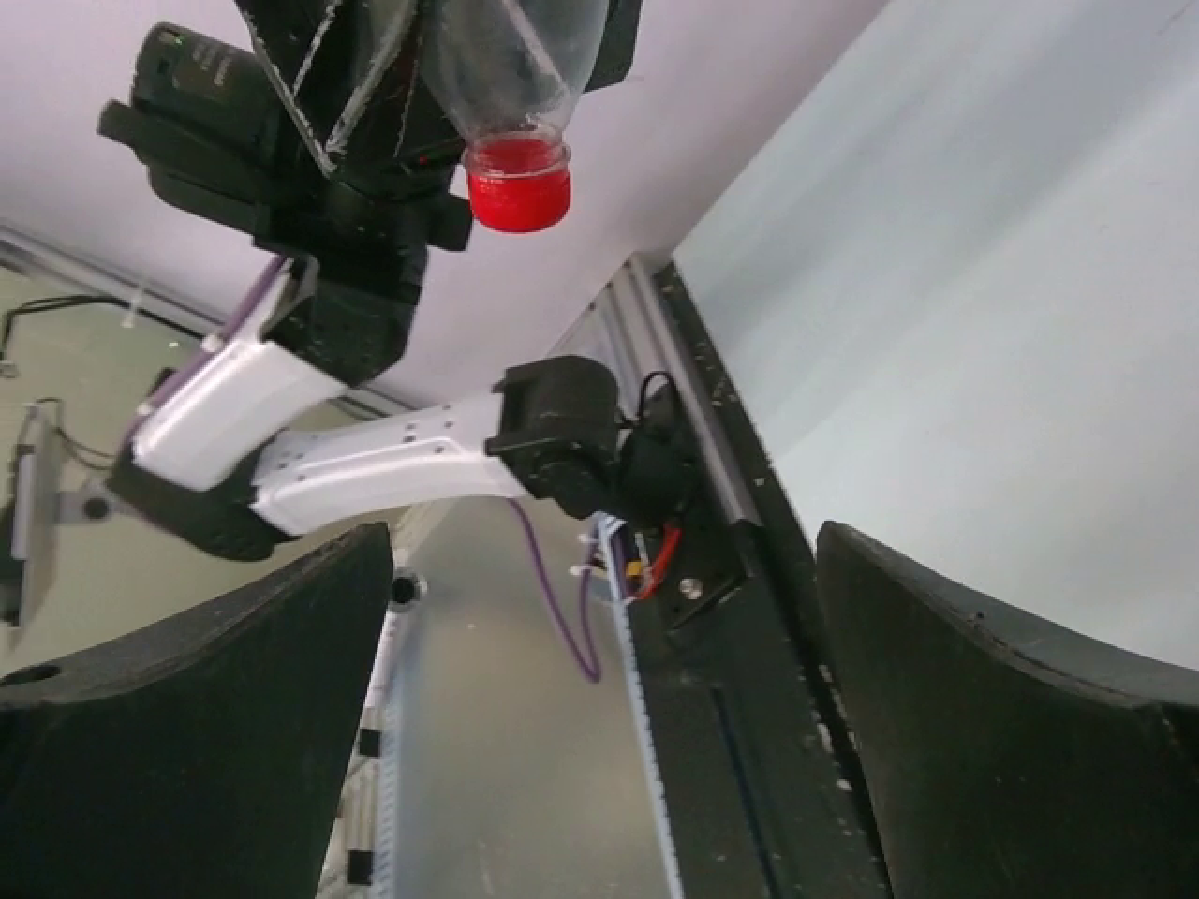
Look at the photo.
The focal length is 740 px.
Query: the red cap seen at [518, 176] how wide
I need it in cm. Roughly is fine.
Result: 3 centimetres
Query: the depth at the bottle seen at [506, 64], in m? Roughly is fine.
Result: 0.18 metres
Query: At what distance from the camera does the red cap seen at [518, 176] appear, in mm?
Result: 213 millimetres
